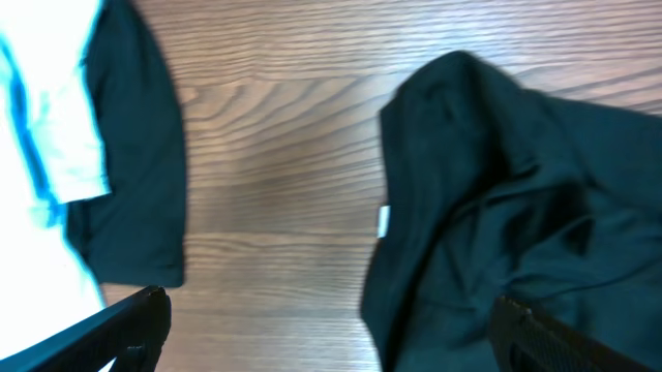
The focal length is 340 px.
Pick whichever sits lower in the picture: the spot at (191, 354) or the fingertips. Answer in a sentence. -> In the picture, the spot at (191, 354) appears lower than the fingertips.
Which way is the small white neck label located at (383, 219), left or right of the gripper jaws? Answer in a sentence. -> To grasp the small white neck label located at (383, 219), the jaws have to slide right.
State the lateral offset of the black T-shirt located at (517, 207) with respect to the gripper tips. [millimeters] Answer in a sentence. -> The side-to-side move that centers the gripper on the black T-shirt located at (517, 207) is 135 mm to the right.
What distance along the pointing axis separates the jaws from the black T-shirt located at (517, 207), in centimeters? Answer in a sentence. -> Looking down the gripper's axis, the fingertips are behind the black T-shirt located at (517, 207) by 14.1 cm.
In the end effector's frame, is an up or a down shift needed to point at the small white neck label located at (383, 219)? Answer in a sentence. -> In the gripper's own frame, the vertical direction toward the small white neck label located at (383, 219) is down.
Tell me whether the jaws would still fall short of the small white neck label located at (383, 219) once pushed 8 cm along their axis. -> Yes.
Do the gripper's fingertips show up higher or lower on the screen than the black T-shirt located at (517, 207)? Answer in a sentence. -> The gripper's fingertips are lower in the frame.
